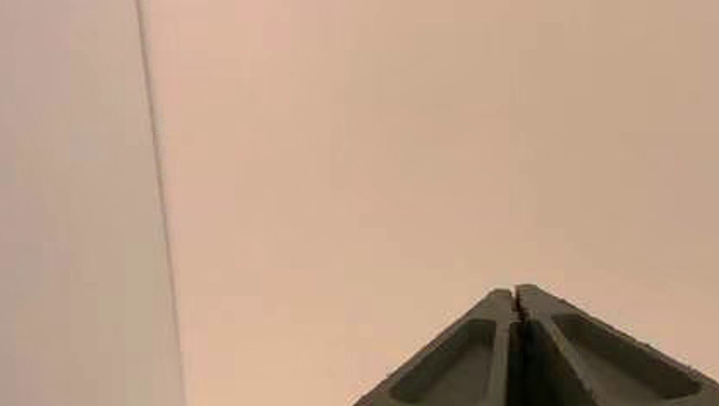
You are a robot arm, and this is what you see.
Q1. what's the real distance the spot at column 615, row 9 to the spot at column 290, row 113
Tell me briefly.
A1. Roughly 25.4 centimeters in a straight line.

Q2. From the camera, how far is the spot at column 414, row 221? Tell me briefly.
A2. Estimated at 59.4 centimeters.

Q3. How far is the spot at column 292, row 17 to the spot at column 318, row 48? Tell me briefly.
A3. Just about 2.9 centimeters.

